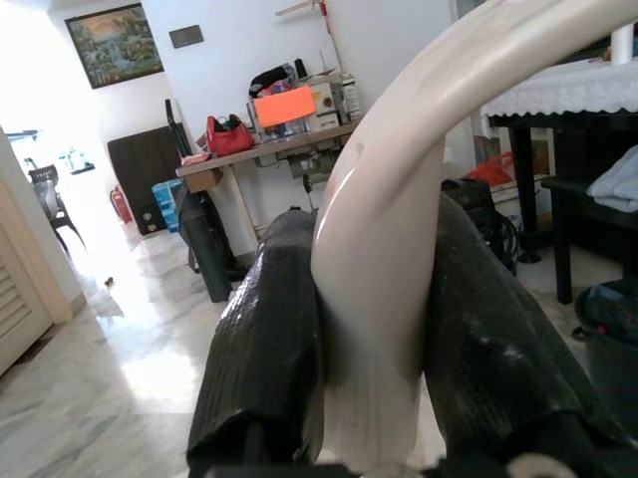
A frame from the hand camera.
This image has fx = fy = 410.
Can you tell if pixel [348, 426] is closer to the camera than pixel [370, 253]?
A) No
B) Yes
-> A) No
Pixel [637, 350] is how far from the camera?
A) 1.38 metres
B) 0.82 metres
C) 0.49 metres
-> B) 0.82 metres
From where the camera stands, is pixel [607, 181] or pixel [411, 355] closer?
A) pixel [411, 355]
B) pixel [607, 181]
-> A) pixel [411, 355]
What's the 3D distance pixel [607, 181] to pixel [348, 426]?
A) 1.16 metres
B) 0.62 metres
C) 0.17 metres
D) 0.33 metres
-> A) 1.16 metres
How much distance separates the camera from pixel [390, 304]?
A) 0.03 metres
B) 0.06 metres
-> B) 0.06 metres
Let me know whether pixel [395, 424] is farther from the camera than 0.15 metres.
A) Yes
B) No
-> B) No
